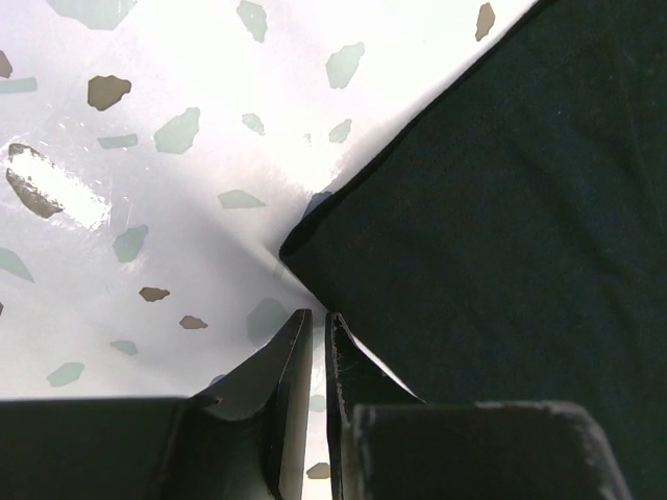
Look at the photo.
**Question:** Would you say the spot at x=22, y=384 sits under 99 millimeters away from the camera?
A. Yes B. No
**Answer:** B

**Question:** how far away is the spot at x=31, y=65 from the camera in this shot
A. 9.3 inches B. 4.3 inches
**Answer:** B

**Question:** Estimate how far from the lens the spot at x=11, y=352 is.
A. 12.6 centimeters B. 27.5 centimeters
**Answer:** A

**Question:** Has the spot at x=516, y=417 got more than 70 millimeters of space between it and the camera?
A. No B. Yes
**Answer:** A

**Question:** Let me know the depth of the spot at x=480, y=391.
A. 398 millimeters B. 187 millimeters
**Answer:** B

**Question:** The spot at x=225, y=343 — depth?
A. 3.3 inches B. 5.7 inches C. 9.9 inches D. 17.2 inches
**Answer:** B

